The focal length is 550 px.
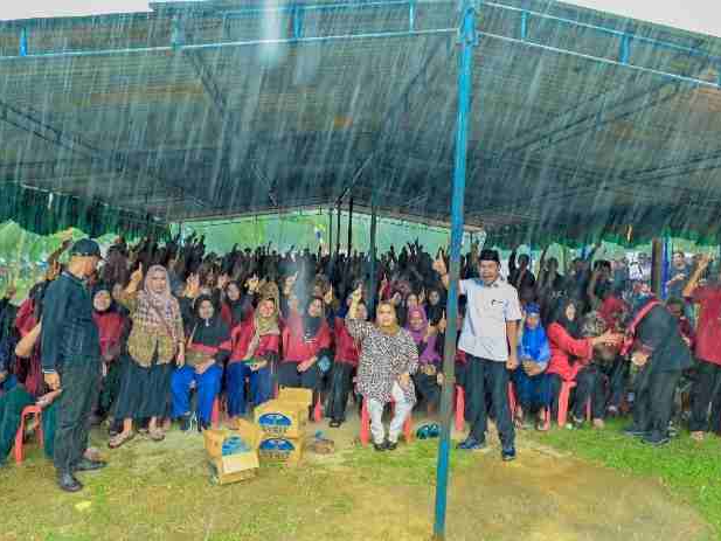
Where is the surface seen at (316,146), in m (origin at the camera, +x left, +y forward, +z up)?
(0.73, 8.99, 2.04)

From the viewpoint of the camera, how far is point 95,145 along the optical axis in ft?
25.4

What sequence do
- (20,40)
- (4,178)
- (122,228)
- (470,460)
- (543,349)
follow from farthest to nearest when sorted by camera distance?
(122,228)
(4,178)
(543,349)
(470,460)
(20,40)

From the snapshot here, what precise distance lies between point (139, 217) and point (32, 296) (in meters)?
12.7

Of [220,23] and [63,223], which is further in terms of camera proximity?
[63,223]

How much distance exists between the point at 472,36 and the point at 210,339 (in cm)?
361

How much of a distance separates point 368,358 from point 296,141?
15.9 ft

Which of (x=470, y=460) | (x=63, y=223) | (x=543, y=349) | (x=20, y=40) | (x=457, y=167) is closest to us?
(x=457, y=167)

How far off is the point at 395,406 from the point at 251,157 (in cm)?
600

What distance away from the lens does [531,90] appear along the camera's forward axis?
18.5ft

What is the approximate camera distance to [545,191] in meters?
11.2

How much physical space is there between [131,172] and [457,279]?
818 centimetres

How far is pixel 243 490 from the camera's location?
3907 mm

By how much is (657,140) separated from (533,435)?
164 inches

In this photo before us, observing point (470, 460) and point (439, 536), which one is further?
point (470, 460)

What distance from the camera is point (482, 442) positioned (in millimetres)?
4786

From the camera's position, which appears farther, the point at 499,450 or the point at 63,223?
the point at 63,223

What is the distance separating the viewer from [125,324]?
5027 millimetres

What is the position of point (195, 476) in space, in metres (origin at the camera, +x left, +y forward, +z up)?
(1.25, 4.15, -1.56)

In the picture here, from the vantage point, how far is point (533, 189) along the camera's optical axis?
37.0 ft

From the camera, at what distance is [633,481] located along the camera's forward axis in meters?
4.16

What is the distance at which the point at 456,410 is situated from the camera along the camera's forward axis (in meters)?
5.33

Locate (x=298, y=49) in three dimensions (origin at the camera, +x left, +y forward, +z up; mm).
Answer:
(515, 4553, 1839)
